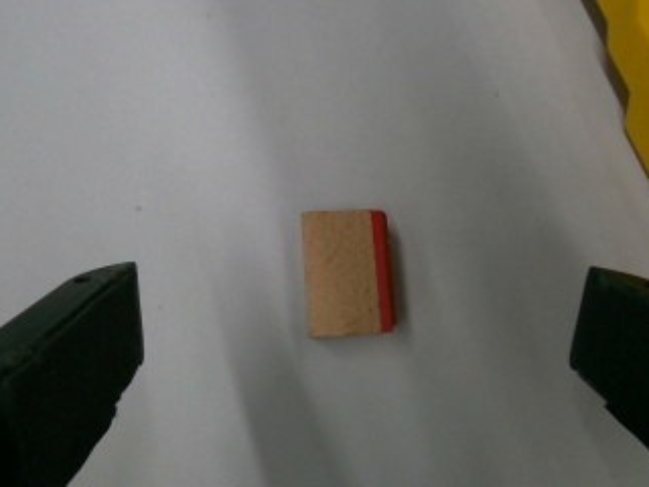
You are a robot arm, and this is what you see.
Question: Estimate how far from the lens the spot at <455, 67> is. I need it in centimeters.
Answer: The camera is 15.4 centimeters from the spot at <455, 67>.

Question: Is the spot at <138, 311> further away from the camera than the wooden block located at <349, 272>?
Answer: No

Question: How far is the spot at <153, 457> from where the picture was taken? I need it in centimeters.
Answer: The camera is 12.5 centimeters from the spot at <153, 457>.

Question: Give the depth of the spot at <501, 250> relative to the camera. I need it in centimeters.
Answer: It's 14.1 centimeters away.

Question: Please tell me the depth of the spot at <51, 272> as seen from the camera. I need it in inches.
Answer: Looks like 5.3 inches.

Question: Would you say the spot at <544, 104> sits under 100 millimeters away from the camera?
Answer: No

